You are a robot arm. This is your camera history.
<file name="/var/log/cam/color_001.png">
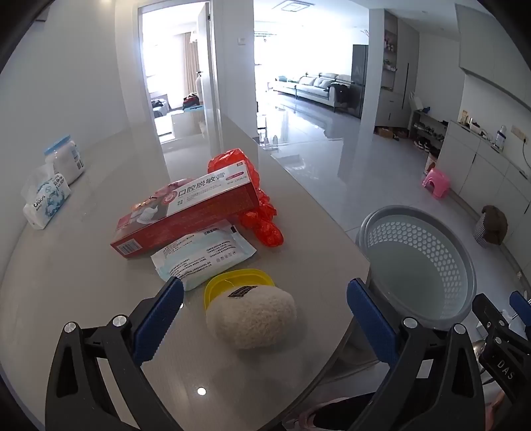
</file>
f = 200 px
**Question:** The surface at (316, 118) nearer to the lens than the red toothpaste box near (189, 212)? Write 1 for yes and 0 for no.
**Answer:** 0

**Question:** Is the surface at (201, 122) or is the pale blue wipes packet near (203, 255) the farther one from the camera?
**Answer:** The surface at (201, 122).

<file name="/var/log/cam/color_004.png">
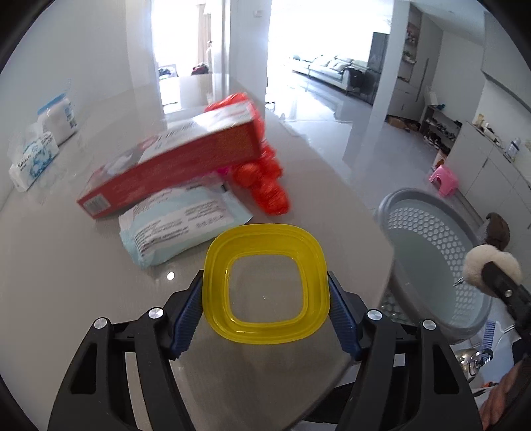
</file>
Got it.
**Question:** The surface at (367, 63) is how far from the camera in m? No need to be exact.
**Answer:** About 2.88 m.

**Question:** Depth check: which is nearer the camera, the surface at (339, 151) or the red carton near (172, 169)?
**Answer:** The red carton near (172, 169).

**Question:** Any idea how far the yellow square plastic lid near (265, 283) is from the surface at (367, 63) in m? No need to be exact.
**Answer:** About 4.86 m.

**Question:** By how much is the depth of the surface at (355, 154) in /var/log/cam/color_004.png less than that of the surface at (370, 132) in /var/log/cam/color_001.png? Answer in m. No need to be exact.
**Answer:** 1.17 m.

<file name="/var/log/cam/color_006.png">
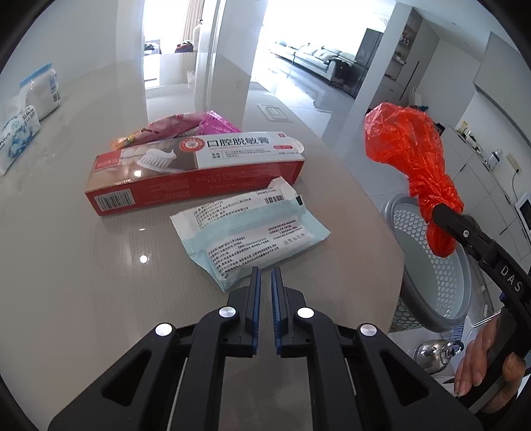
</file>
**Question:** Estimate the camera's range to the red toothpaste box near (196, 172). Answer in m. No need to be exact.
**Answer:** About 0.16 m.

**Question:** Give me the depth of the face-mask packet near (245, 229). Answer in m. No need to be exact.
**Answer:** About 0.15 m.

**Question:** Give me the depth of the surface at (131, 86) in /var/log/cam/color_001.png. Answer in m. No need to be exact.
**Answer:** About 1.40 m.

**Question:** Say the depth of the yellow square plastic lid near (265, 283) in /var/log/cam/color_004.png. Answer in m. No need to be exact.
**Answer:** About 0.15 m.

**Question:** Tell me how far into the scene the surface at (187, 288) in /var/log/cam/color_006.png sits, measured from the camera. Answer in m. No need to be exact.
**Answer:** About 0.14 m.

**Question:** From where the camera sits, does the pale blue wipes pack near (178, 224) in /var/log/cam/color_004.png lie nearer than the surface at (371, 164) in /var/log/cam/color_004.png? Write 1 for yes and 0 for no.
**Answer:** 1

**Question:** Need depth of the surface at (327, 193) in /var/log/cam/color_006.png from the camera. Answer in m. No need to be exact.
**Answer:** About 0.23 m.

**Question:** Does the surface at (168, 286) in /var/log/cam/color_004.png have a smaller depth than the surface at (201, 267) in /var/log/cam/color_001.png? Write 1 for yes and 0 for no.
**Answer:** 1

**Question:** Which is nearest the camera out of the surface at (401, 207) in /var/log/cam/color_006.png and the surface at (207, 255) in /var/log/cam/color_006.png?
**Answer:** The surface at (207, 255) in /var/log/cam/color_006.png.

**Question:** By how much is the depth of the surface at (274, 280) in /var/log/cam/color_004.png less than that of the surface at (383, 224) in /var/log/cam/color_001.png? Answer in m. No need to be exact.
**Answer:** 0.21 m.

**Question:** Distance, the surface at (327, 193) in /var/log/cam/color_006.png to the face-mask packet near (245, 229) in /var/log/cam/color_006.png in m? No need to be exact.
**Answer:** About 0.12 m.

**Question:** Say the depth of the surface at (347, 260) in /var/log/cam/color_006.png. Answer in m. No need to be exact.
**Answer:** About 0.18 m.

